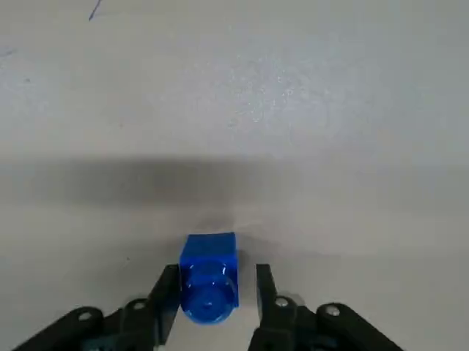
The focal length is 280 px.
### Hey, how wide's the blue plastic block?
about 2.8 centimetres

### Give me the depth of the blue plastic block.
about 14.4 centimetres

